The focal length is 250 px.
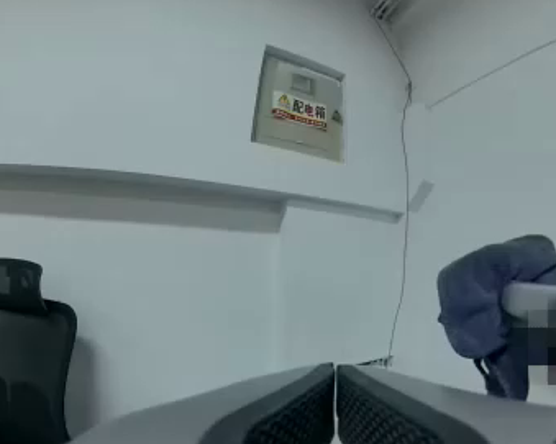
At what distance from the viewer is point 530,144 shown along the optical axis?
70.0cm

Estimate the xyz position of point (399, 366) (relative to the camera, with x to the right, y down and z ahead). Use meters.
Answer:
(0.666, 0.830, 1.157)

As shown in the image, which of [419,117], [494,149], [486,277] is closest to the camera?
[486,277]

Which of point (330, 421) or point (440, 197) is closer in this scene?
point (330, 421)

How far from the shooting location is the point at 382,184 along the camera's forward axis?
120.9cm

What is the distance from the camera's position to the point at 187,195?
1073 mm

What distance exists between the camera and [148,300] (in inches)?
37.83

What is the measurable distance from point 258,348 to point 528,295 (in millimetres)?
1111

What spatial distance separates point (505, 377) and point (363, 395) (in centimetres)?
15.2

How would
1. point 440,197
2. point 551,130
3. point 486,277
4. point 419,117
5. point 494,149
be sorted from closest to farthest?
point 486,277
point 551,130
point 494,149
point 440,197
point 419,117

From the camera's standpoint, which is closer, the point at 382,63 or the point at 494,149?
the point at 494,149

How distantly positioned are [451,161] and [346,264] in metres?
0.78

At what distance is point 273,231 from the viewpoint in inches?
45.76

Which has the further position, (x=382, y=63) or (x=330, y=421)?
(x=382, y=63)

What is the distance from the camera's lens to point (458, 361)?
0.86m

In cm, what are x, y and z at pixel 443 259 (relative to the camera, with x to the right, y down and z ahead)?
(82.1, 18.2, 104.9)

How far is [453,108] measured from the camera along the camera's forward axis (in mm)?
1080

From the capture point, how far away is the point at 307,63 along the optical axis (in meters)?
1.22

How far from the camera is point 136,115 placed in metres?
0.90

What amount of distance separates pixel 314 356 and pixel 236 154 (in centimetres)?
93.5

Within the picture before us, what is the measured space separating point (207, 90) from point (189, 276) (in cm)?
76.9

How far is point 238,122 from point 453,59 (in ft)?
4.13

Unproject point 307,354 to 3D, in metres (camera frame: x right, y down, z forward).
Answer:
(0.116, 0.598, 1.019)
